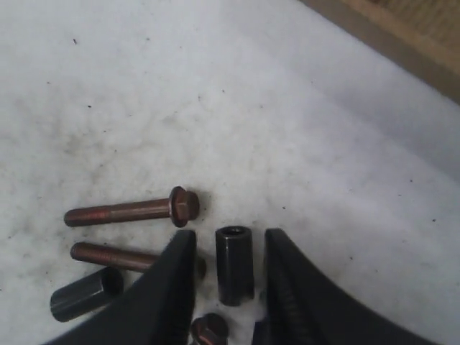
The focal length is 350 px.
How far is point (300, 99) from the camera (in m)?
0.169
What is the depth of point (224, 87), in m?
0.175
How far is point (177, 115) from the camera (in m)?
0.181
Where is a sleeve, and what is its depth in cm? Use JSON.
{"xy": [235, 269], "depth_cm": 16.4}
